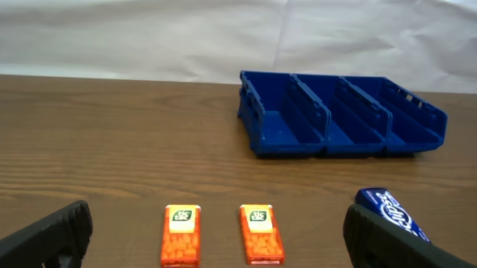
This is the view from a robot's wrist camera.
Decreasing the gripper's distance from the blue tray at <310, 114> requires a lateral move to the right.
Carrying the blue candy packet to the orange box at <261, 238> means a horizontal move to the left in the frame.
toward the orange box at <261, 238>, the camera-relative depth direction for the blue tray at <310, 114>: closer
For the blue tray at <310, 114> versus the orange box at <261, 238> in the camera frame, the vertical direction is up.
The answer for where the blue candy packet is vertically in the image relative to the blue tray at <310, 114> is down.
